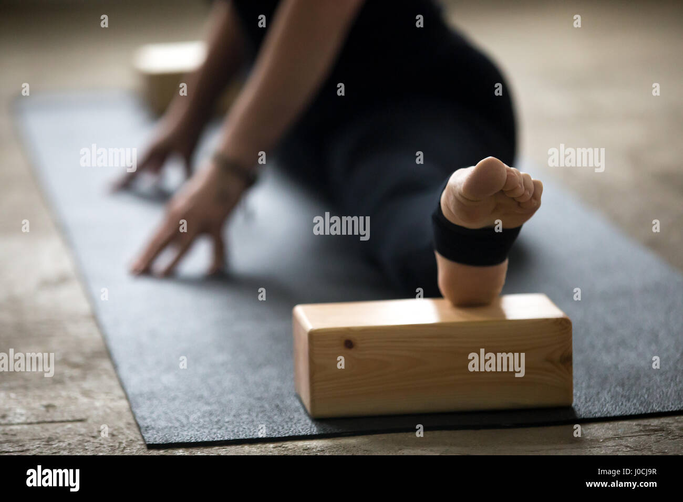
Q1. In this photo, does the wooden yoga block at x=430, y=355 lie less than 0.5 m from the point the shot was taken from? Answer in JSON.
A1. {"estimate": false}

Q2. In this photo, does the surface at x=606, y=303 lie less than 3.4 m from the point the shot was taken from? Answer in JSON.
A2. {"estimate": true}

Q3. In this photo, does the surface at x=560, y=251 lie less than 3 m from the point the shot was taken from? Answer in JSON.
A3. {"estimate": true}

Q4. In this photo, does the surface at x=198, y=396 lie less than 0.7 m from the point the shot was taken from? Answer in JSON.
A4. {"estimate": false}

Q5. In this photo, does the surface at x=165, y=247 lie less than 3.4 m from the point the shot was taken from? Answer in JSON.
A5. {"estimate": true}

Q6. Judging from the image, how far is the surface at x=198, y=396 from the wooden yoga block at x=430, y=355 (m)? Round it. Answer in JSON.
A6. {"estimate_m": 0.2}

